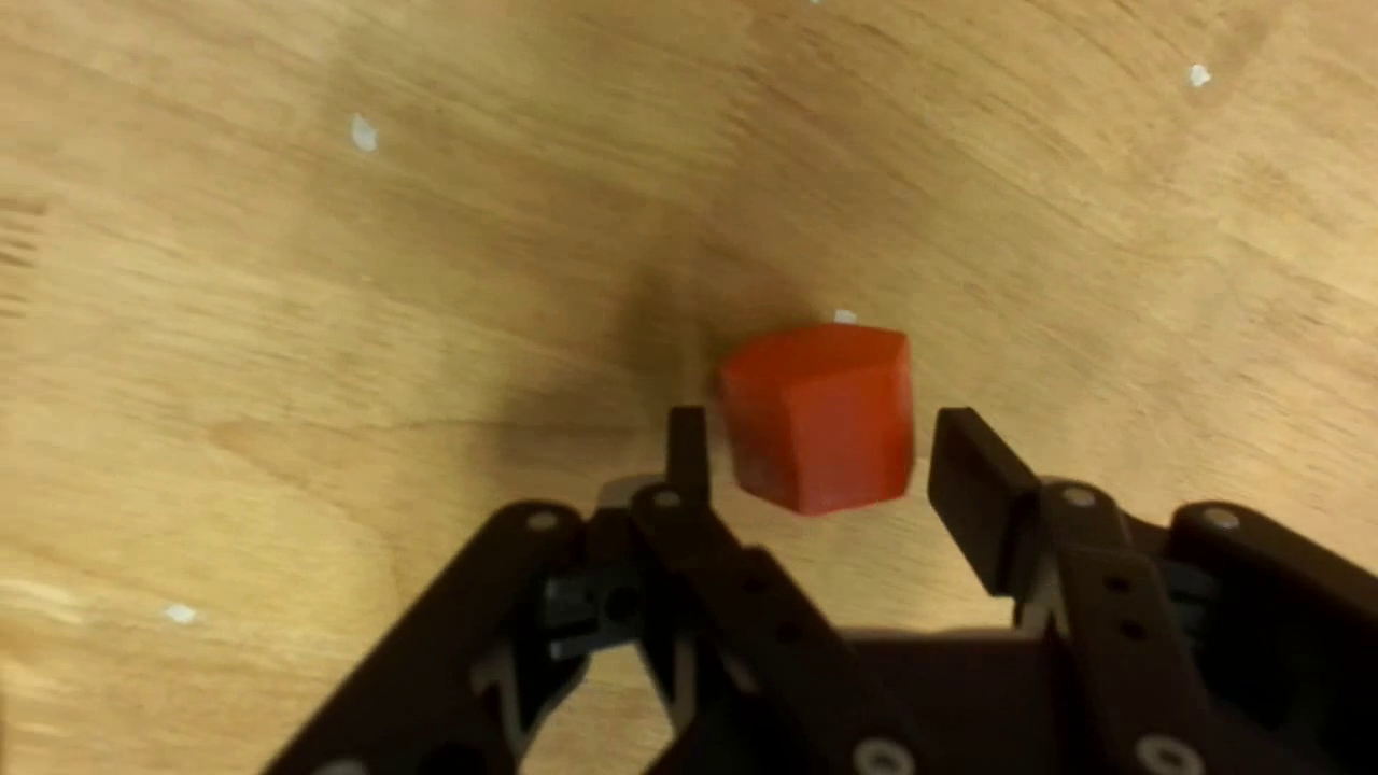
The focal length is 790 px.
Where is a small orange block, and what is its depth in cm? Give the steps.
Position in the image: (815, 380)
Edge pixels: (729, 436), (911, 402)
Span in the image = √((911 - 729)² + (436 - 402)²) = 185 px
True span ≈ 3.7 cm
Distance from the camera = focal length × true span / span in the image = 790 × 3.7 / 185 = 15.8 cm
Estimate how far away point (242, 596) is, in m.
0.17
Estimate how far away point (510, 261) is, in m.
0.16
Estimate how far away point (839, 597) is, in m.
0.20
